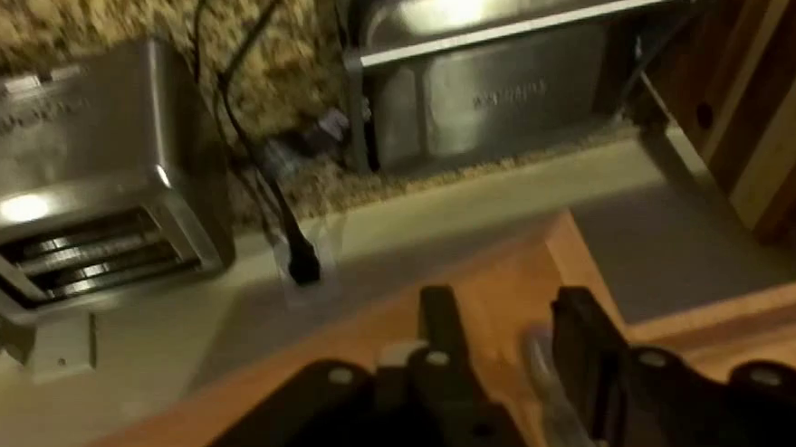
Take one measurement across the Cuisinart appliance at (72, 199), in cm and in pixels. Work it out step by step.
True size: about 24.2 cm
Endpoints: (39, 74), (102, 308)
Size in pixels = sqrt((102 - 39)^2 + (308 - 74)^2) = 242 px
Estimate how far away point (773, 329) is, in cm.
37.3
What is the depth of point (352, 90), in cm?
58.8
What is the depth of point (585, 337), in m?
0.147
